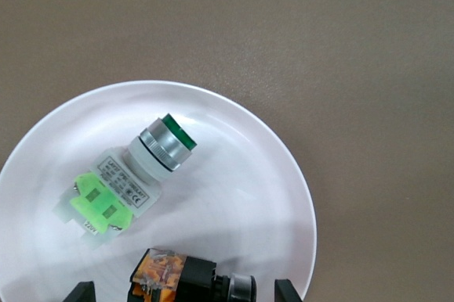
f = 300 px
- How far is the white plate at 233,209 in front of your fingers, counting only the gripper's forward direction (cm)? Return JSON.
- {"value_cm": 2.7}
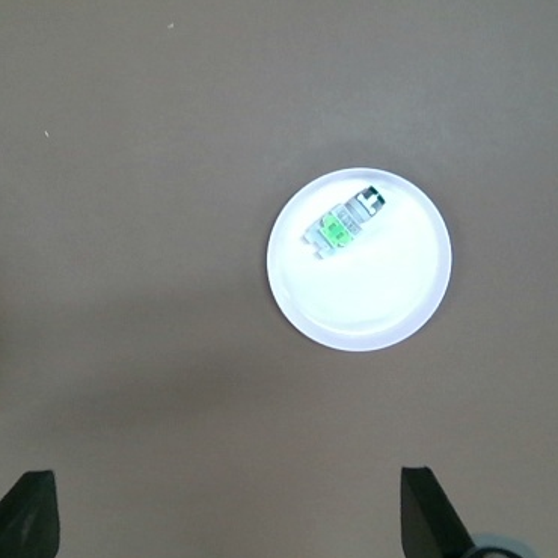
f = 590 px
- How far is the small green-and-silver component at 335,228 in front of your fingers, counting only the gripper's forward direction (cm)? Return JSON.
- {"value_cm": 41.4}
